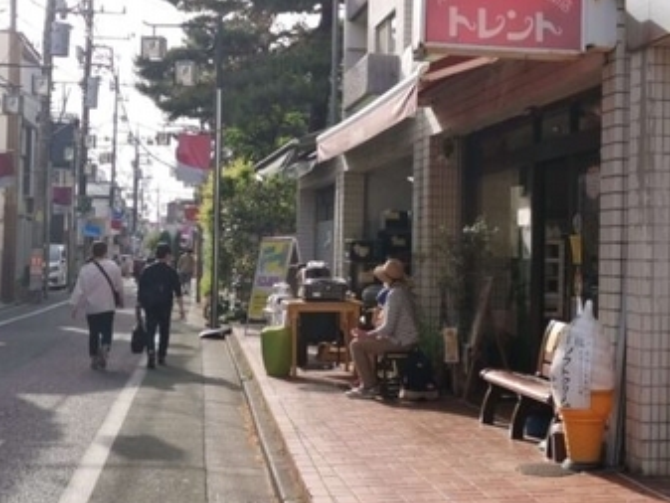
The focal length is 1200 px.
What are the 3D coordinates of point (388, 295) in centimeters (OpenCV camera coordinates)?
(56, 45, 1241)

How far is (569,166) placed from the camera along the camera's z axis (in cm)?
1103

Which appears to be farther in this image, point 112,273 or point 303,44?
point 303,44

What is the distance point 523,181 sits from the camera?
12.4 metres

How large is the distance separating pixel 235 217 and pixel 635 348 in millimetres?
20304

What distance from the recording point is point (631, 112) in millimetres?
7949

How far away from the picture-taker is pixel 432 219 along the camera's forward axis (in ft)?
46.5

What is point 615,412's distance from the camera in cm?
809

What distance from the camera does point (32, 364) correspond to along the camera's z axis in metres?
16.6

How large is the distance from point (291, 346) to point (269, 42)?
71.2ft

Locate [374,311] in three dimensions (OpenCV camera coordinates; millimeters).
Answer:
(492, 727, 14750)

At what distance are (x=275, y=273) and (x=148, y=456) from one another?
1265 centimetres

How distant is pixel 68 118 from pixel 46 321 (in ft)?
95.0

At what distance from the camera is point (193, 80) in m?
34.2

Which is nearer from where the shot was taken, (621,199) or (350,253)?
(621,199)

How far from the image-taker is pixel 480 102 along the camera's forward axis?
1164cm

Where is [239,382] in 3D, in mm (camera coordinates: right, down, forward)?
(-1170, 1619, 15050)

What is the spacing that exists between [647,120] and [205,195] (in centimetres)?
2330

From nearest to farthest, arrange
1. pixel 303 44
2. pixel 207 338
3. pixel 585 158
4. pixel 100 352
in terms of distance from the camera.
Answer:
pixel 585 158 → pixel 100 352 → pixel 207 338 → pixel 303 44

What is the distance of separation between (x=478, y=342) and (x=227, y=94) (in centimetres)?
2250

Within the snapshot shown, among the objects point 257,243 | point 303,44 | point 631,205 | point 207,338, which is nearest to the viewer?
point 631,205

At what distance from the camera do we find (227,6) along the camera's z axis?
34709mm

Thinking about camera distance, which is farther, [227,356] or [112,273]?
[227,356]
